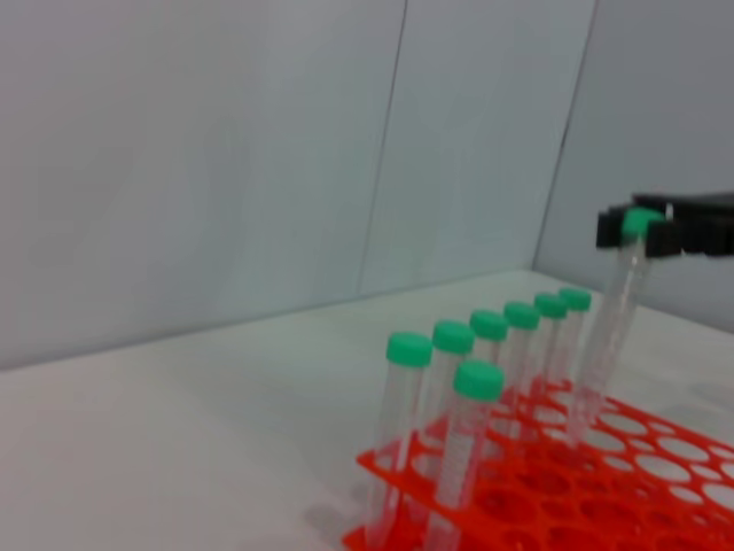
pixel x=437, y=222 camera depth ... 812 millimeters
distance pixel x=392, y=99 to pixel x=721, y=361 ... 445 millimeters
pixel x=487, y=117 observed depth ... 818 millimeters
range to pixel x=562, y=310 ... 422 millimeters
